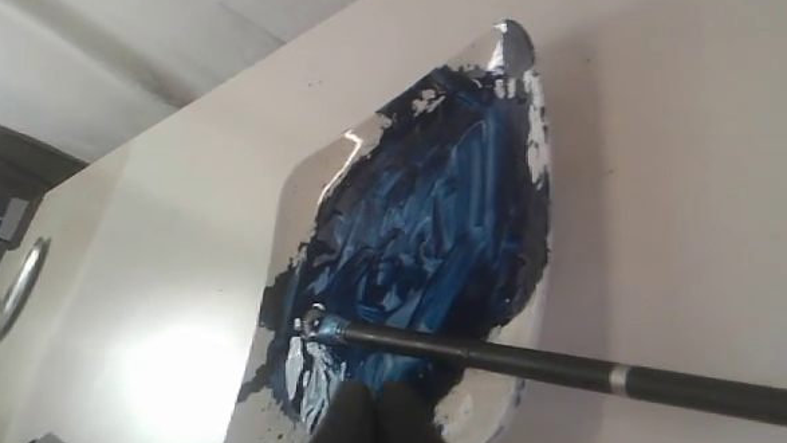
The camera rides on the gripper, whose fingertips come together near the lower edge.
### Is the brush handle at (766,404) within a radius of 20 centimetres around the gripper fingertips?
yep

